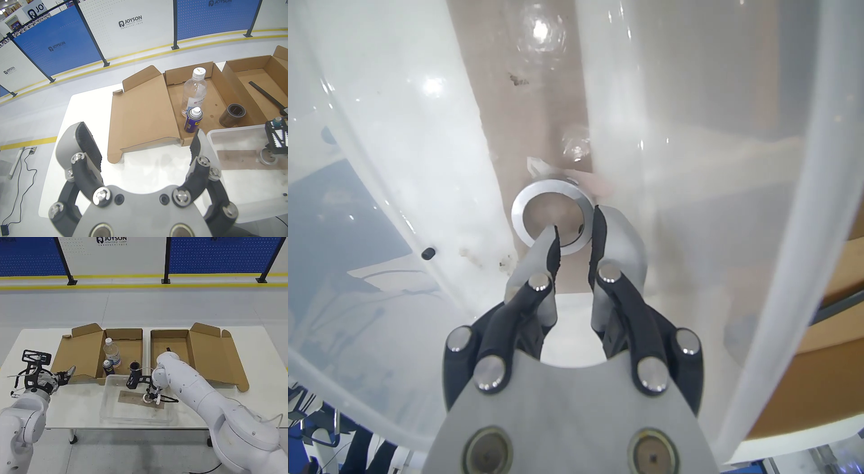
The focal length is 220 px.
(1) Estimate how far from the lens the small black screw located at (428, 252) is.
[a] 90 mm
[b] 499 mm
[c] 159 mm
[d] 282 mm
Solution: c
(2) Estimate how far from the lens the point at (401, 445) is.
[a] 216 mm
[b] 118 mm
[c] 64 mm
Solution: b
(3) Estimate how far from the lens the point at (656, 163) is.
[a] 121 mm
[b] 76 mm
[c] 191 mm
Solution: a
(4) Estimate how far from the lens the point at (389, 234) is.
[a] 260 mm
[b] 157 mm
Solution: b
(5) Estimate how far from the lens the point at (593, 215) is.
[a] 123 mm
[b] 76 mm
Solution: a
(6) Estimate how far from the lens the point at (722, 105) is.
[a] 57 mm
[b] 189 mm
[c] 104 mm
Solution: c
